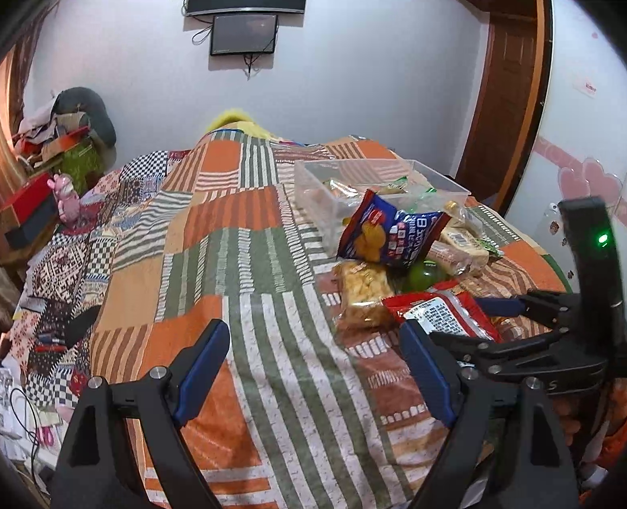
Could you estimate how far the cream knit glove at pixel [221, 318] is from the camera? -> not visible
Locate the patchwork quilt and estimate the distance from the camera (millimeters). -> [254, 277], 284 millimetres
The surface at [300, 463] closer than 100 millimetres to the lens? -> no
